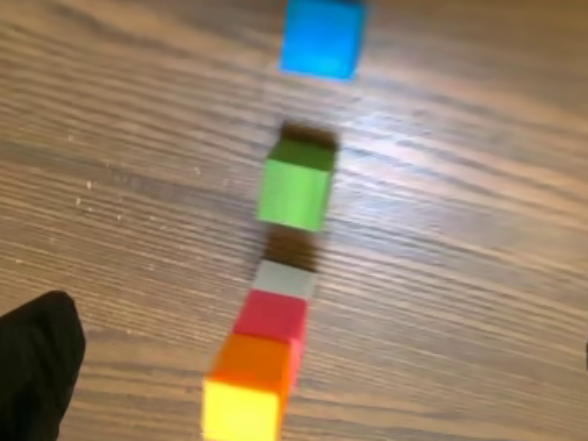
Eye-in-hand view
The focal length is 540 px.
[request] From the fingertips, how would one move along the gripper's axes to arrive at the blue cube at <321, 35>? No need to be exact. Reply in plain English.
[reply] 0 in to the left, 1 in up and 4 in forward, gripper frame.
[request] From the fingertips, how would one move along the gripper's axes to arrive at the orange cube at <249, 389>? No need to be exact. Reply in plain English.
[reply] 1 in to the left, 3 in down and 2 in forward, gripper frame.
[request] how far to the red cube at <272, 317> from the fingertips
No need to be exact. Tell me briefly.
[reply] Estimated at 5 in.
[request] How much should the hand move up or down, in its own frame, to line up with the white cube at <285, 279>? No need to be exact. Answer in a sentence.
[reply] The up/down offset of the white cube at <285, 279> from the tool axis, in gripper coordinates, is 4 in down.
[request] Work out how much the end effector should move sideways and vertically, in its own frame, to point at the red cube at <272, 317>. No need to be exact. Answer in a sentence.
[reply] In the gripper's own frame, pointing the fingers straight at the red cube at <272, 317> calls for a shift of 1 in to the left and 3 in down.
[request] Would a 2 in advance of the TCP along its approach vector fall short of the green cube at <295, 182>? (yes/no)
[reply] Yes.
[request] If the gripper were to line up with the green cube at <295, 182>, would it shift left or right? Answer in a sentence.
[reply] It's left for the green cube at <295, 182>.
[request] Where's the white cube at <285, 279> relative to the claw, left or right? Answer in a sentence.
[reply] That's left.
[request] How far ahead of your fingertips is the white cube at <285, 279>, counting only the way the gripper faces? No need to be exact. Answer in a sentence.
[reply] That'd be 4 in.
